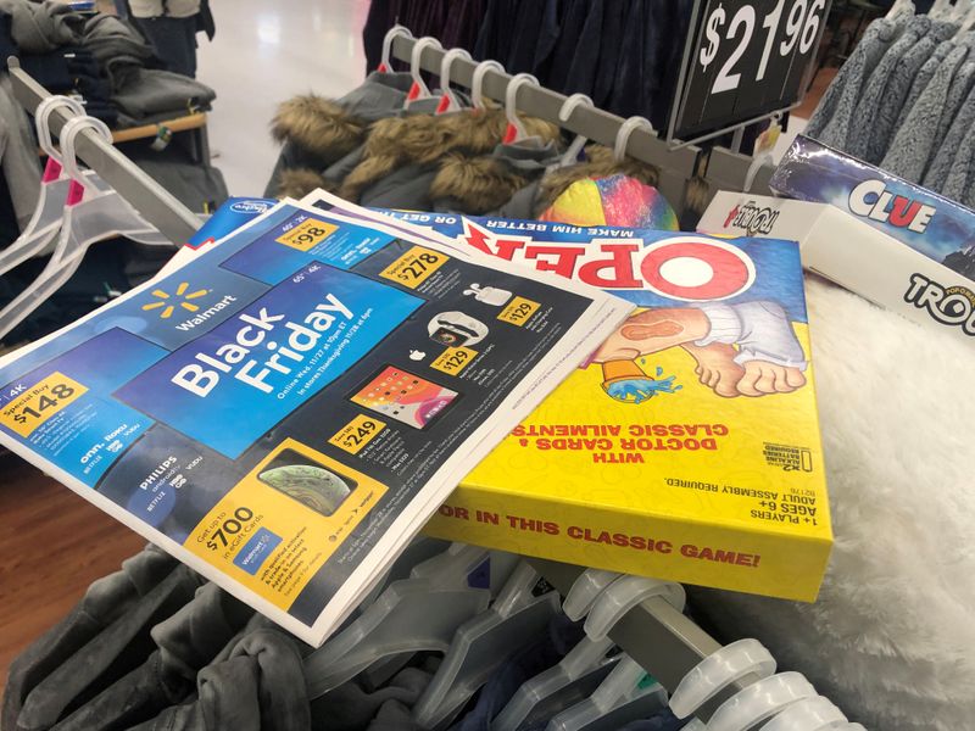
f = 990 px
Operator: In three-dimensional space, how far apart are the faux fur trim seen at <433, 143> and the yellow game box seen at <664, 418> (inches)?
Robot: 30.9 inches.
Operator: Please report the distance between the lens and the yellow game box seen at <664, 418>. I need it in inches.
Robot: 24.7 inches.
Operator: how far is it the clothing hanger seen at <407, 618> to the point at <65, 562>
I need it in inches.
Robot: 47.9 inches.
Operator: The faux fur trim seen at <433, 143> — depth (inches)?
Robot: 51.7 inches.
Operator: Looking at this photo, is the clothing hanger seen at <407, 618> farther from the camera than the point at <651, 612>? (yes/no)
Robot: Yes.
